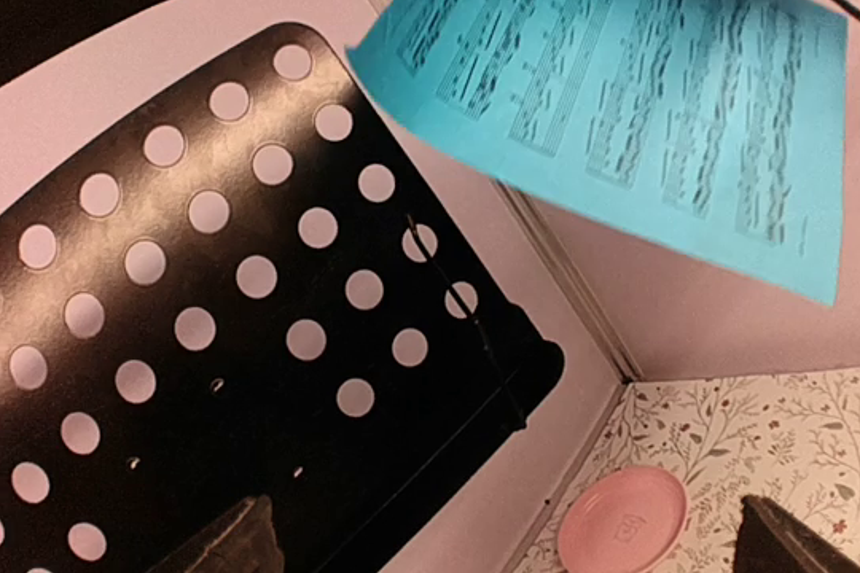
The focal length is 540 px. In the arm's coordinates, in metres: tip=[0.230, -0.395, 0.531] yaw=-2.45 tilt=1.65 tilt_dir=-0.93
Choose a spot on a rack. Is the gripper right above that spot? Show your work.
Rack: at (238, 363)
Spot straight below the gripper: below the picture
Error right in the picture ≈ -0.148 m
Error up in the picture ≈ 0.151 m
Picture right, in the arm's axes = (cos(yaw), sin(yaw)) = (cos(-2.45), sin(-2.45)) = (-0.770, -0.638)
Picture up, in the arm's axes = (-sin(yaw), cos(yaw)) = (0.638, -0.770)
Move = error right × picture right + error up × picture up = -0.148 × (-0.770, -0.638) + 0.151 × (0.638, -0.770) = (0.210, -0.022) m
Target = tip + move = (0.230, -0.395) + (0.210, -0.022) = (0.440, -0.417) m
Distance to move = √(0.210² + (-0.022)²) = 0.211 m
Lined up (within 0.02 m)? 0.211 ≥ 0.02, so no
